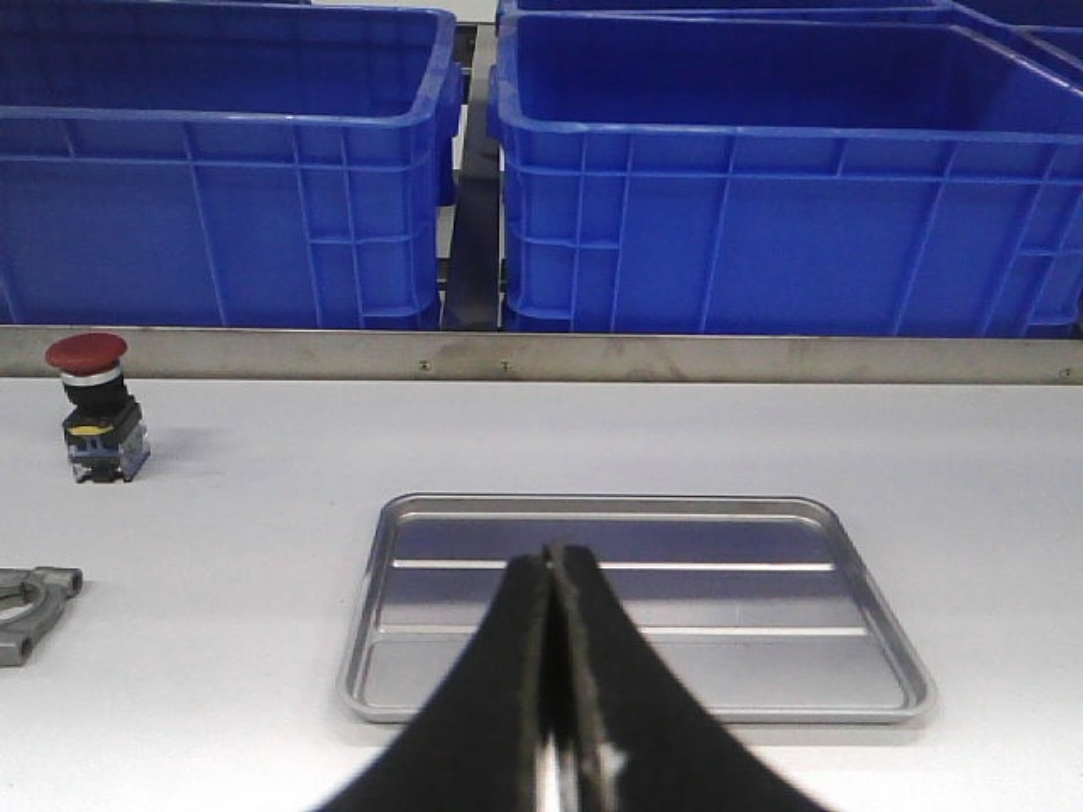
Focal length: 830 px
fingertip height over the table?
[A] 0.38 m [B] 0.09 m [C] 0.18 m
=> [C] 0.18 m
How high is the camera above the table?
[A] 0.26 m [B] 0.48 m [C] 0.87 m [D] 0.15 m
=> [A] 0.26 m
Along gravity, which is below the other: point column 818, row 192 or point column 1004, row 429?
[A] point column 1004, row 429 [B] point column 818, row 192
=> [A] point column 1004, row 429
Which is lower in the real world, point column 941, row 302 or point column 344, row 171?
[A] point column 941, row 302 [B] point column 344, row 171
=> [A] point column 941, row 302
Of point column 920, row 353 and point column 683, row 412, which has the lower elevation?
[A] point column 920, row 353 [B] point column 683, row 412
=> [B] point column 683, row 412
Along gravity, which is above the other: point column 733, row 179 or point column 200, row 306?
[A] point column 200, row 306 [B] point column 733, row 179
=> [B] point column 733, row 179
